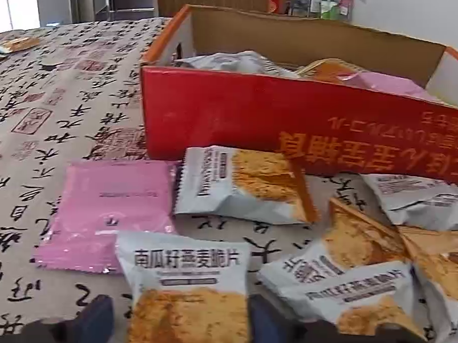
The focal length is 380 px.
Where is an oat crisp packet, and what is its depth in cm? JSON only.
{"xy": [425, 203], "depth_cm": 18.9}
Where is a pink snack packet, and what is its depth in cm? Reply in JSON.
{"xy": [107, 199], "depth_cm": 19.6}
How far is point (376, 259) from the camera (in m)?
0.18
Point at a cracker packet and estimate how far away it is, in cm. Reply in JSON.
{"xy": [234, 182], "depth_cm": 19.9}
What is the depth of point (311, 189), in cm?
23.4
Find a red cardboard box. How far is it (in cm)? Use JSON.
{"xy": [338, 128], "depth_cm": 21.6}
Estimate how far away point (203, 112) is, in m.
0.22
